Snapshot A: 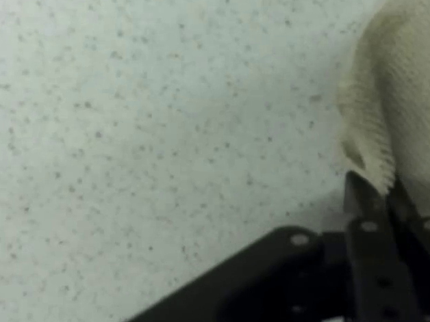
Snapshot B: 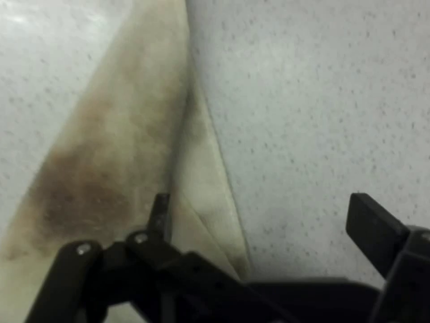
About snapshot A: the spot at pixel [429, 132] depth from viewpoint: 159 millimeters.
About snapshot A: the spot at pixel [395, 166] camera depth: 163 millimeters.
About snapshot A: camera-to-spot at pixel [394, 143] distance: 162 millimeters.
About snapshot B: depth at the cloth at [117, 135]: 187 millimeters.
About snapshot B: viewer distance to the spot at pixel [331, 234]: 214 millimeters.
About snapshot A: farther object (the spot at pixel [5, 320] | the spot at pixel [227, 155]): The spot at pixel [5, 320].
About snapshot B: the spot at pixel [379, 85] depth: 213 millimeters.
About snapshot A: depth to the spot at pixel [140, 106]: 170 millimeters.
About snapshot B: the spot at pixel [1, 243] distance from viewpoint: 184 millimeters.
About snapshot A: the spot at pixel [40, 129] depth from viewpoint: 176 millimeters.
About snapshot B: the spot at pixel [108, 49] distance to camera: 188 millimeters.
